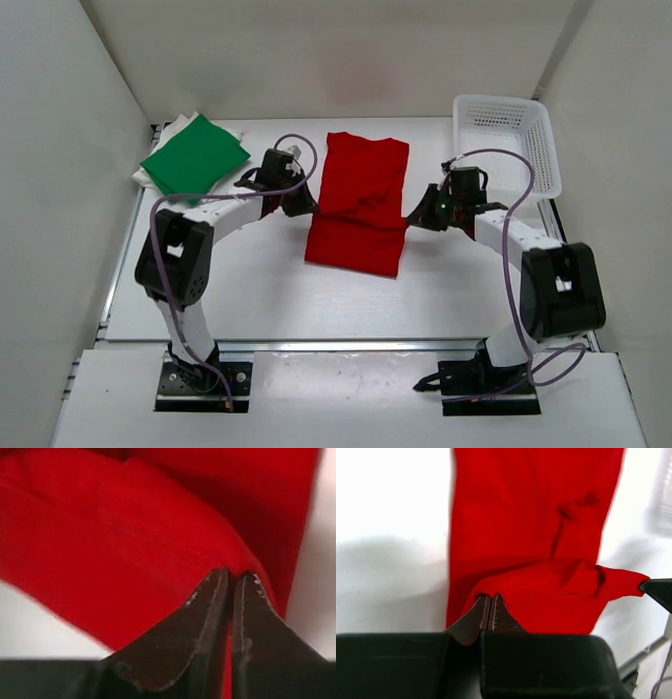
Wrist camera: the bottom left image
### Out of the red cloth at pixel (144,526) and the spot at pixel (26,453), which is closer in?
red cloth at pixel (144,526)

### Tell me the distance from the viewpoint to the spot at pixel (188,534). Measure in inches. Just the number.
8.1

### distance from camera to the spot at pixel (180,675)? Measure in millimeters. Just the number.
71

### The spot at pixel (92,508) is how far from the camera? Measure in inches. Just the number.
10.4

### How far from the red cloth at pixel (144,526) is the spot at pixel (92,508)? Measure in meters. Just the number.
0.045

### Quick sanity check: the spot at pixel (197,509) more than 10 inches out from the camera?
Nope.

